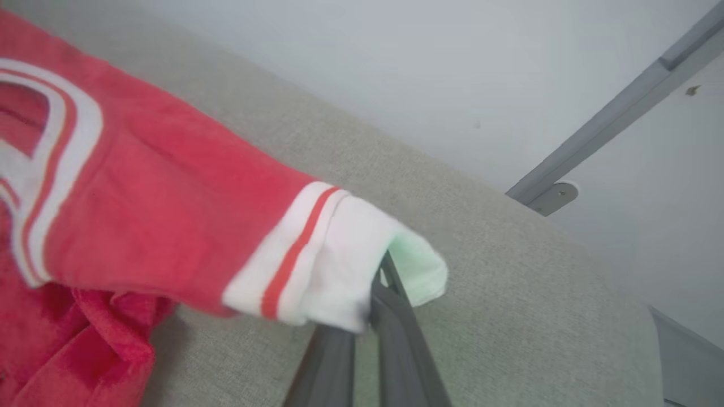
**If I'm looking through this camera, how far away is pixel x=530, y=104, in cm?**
34.5 centimetres

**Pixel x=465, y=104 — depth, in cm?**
37.3 centimetres

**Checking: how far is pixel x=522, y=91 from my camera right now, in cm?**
33.6 centimetres

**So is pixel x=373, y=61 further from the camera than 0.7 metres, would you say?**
no

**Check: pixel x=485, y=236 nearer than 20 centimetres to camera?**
no

